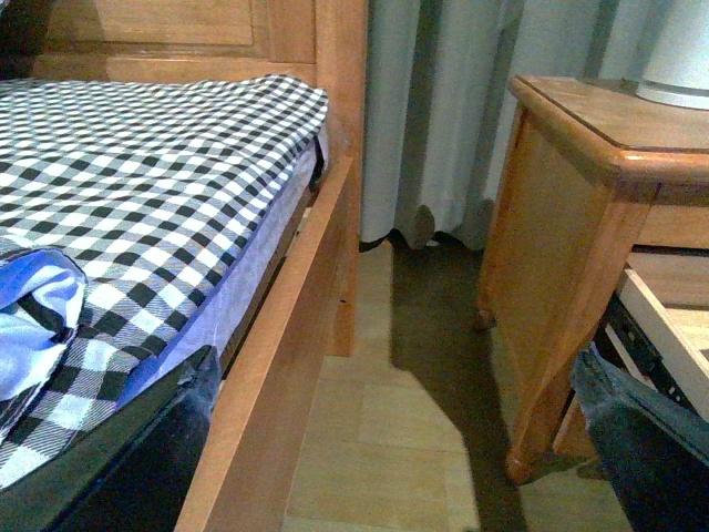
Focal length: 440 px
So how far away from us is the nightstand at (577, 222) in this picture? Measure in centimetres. I'd say 46.0 centimetres.
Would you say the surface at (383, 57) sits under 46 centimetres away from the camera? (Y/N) N
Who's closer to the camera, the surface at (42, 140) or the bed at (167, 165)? It looks like the bed at (167, 165) is nearer.
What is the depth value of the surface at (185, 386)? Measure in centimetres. 8.5 centimetres.
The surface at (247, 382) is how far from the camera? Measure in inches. 9.5 inches or so.
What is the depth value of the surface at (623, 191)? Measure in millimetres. Somewhere near 386 millimetres.
